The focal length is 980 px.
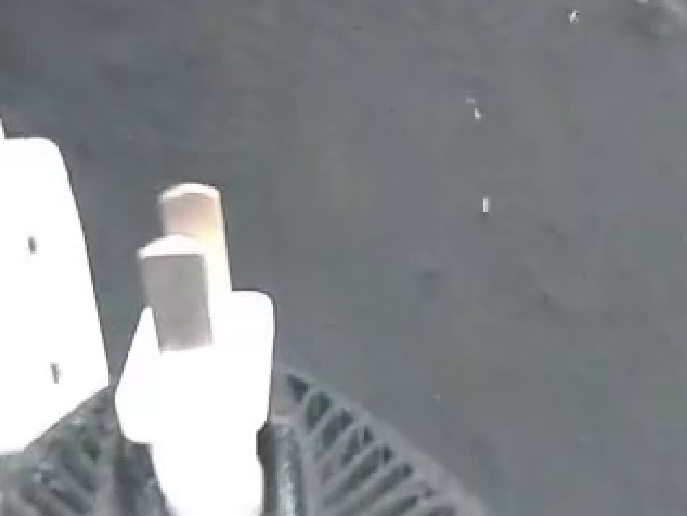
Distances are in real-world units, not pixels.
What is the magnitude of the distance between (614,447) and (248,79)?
0.400 feet

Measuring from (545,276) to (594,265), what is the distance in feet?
0.052

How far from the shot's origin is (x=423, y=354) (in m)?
0.218

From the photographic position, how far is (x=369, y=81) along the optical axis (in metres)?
0.224

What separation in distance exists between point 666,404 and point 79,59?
0.530 feet

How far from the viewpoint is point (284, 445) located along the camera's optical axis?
11.6 centimetres

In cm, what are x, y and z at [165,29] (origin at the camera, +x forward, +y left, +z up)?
(20.3, 3.7, 4.7)

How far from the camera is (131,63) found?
0.198 meters

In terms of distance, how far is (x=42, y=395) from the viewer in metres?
0.160

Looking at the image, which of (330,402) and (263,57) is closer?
(330,402)

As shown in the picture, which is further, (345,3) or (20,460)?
(345,3)

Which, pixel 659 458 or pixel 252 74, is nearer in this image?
pixel 252 74

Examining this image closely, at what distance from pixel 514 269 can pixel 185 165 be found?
0.272 ft

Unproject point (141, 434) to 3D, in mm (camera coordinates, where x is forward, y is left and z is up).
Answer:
(111, 23, -20)

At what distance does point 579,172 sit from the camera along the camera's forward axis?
0.249 meters

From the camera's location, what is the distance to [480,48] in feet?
0.791

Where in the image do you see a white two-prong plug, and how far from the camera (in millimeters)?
(198, 356), 111 millimeters

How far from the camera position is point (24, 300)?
0.163 metres
